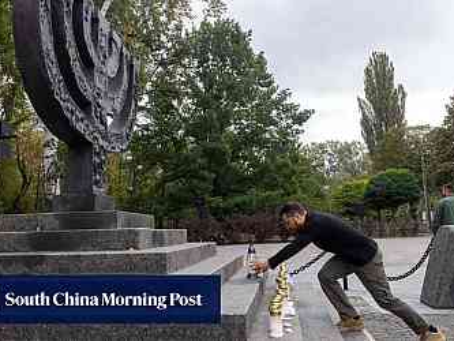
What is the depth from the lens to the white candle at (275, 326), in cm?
471.9
